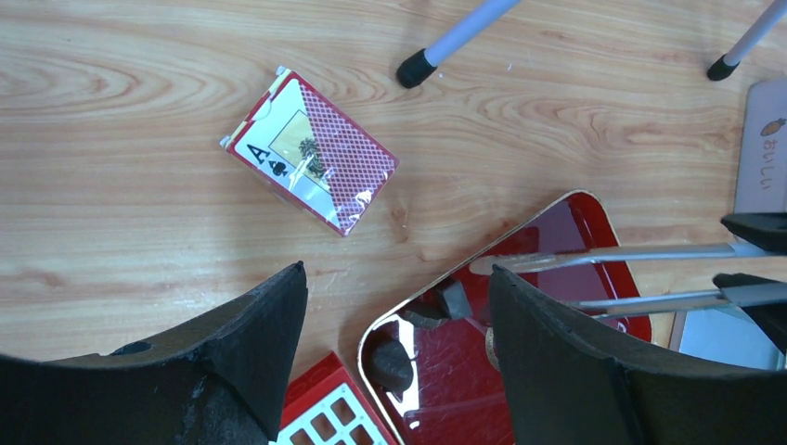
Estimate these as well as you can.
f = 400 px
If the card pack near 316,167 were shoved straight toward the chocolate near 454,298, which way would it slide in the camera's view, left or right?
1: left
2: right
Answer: 2
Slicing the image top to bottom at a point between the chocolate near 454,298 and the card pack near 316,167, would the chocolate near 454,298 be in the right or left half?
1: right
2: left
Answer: 1
